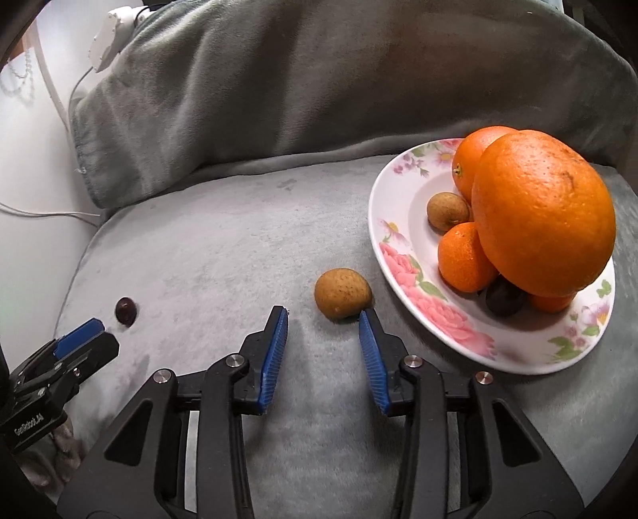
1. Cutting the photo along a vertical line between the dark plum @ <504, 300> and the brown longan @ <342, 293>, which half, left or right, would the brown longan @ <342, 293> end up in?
left
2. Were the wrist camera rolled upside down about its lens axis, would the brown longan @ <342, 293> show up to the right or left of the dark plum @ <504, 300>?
right
